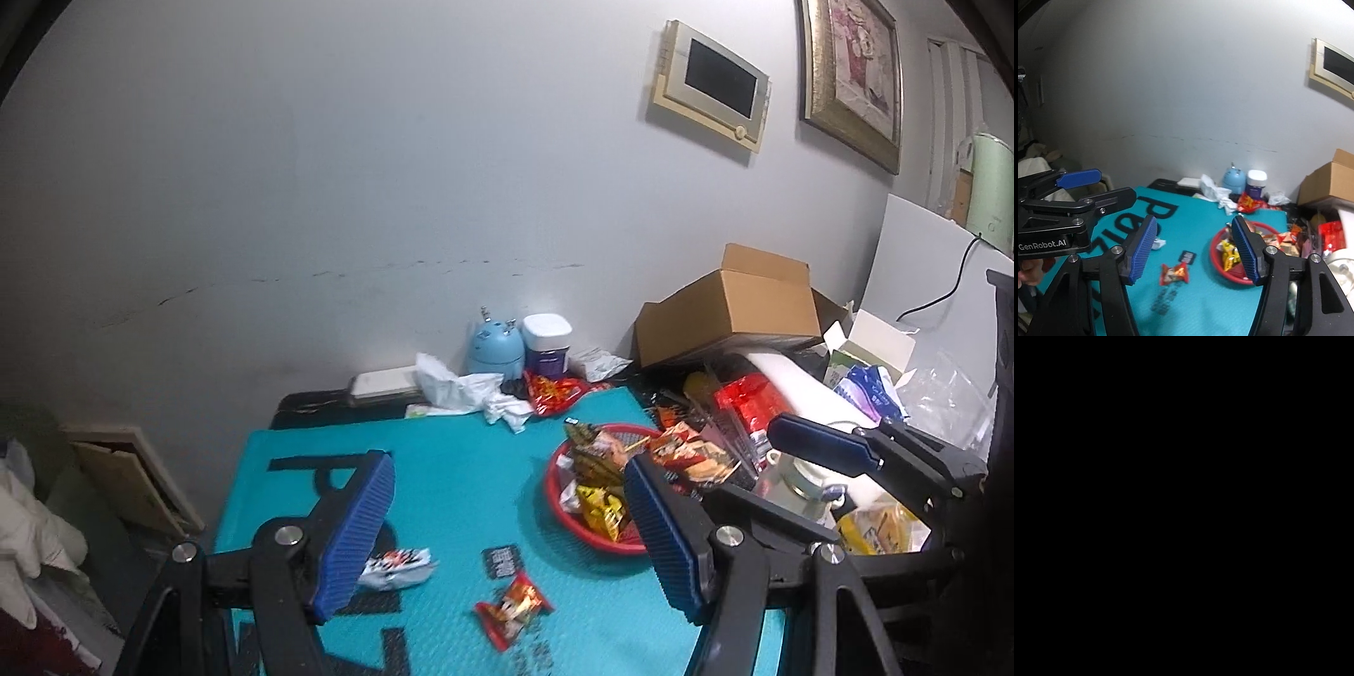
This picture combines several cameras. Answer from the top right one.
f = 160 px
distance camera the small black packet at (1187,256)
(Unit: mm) I'd say 354 mm.
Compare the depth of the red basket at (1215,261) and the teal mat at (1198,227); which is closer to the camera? That's the red basket.
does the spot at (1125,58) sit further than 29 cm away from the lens Yes.
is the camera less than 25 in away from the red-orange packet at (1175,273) Yes.
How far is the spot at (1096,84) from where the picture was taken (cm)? Depth: 71.1 cm.
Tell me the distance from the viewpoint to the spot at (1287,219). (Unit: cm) I'd estimate 41.9 cm.
